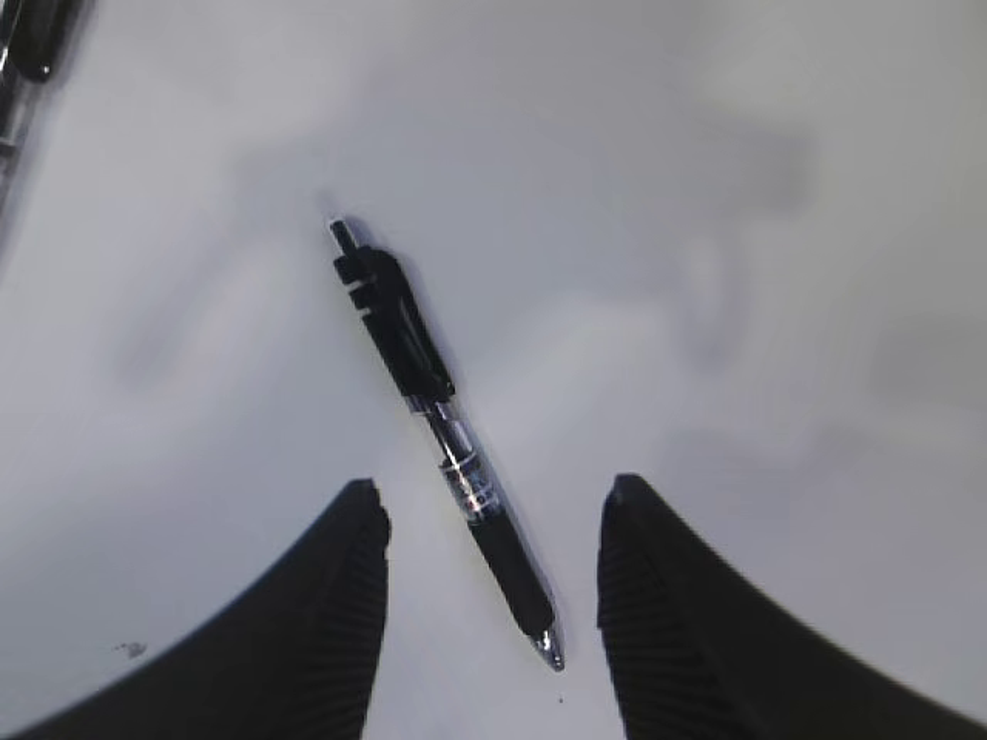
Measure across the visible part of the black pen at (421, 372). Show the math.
True span ~ 14.0 cm
Opposite edges: (346, 225), (561, 645)
Apparent span = sqrt((561 - 346)**2 + (645 - 225)**2) = 472 px
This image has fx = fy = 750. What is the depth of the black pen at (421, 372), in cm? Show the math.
Distance from the camera = focal length * true span / apparent span = 750 * 14.0 / 472 = 22.2 cm
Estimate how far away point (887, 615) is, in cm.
24.5
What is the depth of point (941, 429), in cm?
23.8
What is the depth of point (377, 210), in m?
0.213
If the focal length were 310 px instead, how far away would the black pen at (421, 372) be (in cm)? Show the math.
Distance from the camera = focal length * true span / apparent span = 310 * 14.0 / 472 = 9.2 cm
